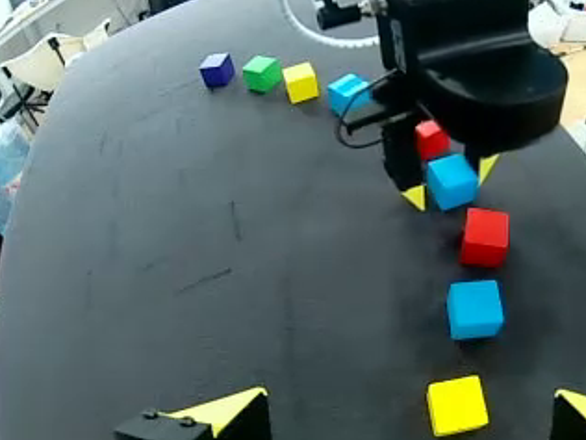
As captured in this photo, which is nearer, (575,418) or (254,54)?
(575,418)

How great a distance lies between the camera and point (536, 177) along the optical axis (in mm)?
294

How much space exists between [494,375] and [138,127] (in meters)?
0.478

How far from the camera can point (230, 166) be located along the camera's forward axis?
1.256ft

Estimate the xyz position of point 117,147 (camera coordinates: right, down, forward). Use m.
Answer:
(-0.230, -0.093, 0.462)

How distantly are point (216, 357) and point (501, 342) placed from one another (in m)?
0.205

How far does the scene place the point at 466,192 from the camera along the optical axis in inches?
11.01

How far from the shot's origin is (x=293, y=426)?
233mm

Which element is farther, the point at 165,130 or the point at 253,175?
the point at 165,130

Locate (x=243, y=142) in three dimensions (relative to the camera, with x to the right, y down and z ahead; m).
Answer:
(-0.053, -0.080, 0.399)

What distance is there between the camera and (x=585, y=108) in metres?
1.307

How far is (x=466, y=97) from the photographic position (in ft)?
0.486

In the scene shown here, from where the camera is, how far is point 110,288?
0.337m

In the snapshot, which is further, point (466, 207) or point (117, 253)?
point (117, 253)

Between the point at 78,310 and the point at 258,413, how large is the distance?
0.309 meters

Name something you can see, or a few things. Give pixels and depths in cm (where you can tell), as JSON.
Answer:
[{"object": "green cube", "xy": [262, 73], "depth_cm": 42.0}, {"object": "purple cube", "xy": [216, 69], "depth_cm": 45.3}, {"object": "yellow cube", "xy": [299, 80], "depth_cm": 39.4}, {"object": "blue cube", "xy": [349, 93]}]

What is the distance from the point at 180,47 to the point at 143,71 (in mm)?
71

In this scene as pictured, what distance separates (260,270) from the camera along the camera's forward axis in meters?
0.307
